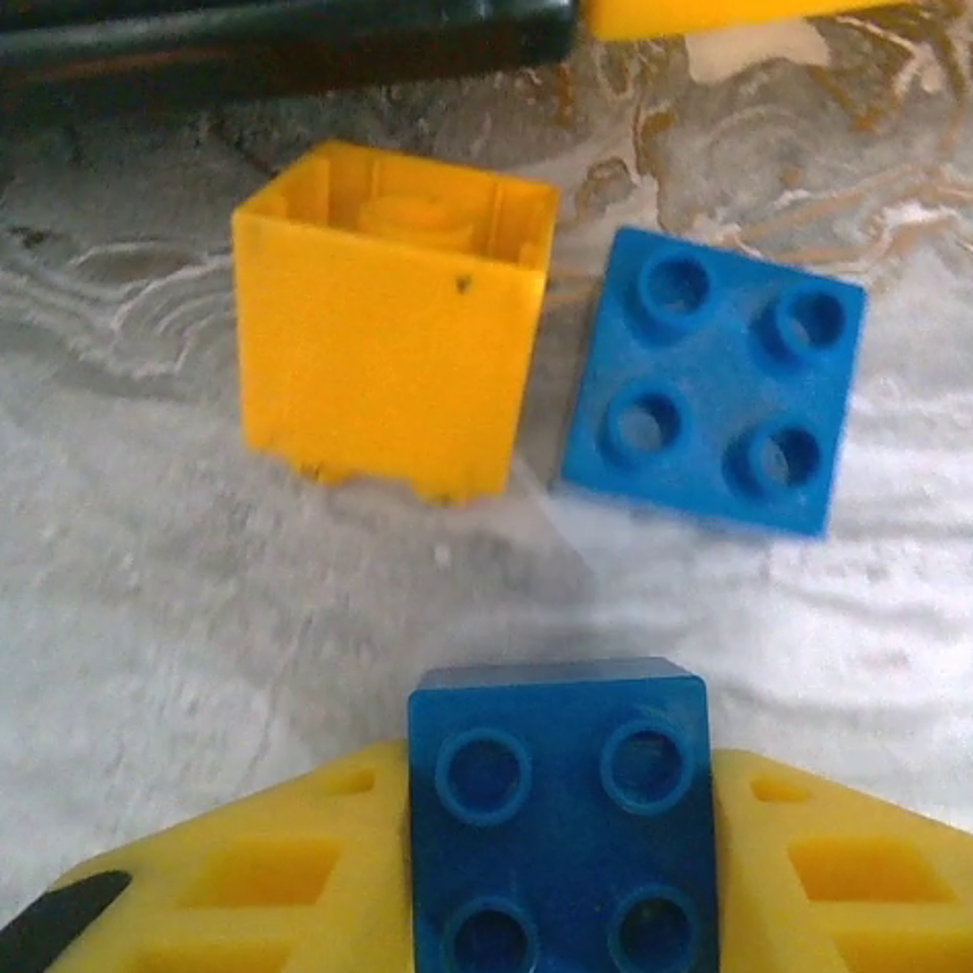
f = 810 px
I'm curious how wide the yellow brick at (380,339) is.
3.2 centimeters.
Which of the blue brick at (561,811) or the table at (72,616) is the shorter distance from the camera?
The blue brick.
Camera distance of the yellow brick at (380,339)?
8.5 centimeters.
